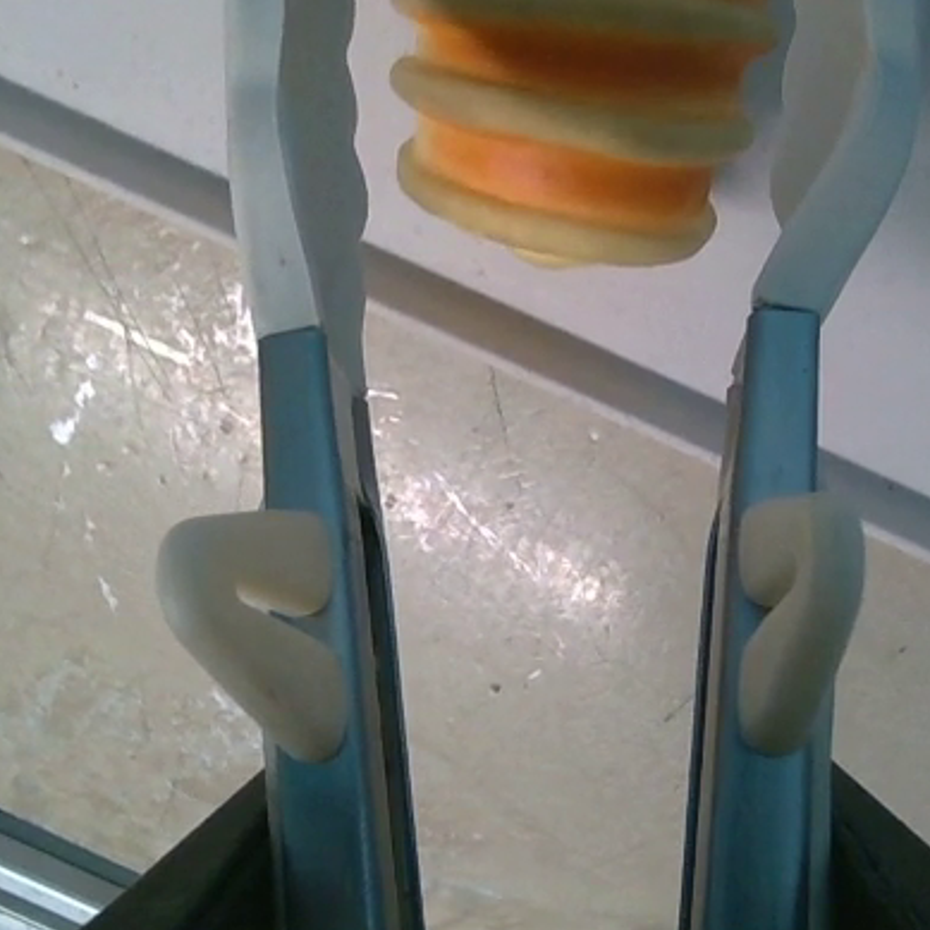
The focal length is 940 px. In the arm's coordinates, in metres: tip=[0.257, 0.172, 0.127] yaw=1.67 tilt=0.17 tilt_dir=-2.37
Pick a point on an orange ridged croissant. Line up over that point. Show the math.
Orange ridged croissant: at (582, 103)
Spot straight below the gripper: (606, 437)
Gap right in the picture ≈ 0.000 m
Gap up in the picture ≈ 0.067 m
Picture right, in the arm's axes = (cos(yaw), sin(yaw)) = (cos(1.67), sin(1.67)) = (-0.099, 0.995)
Picture up, in the arm's axes = (-sin(yaw), cos(yaw)) = (-0.995, -0.099)
Move = gap right × picture right + gap up × picture up = 0.000 × (-0.099, 0.995) + 0.067 × (-0.995, -0.099) = (-0.067, -0.007) m
Goal = tip + move = (0.257, 0.172) + (-0.067, -0.007) = (0.190, 0.165) m
Length of the move = √((-0.067)² + (-0.007)²) = 0.067 m
Lined up before moving (within 0.02 m)? 0.067 ≥ 0.02, so no
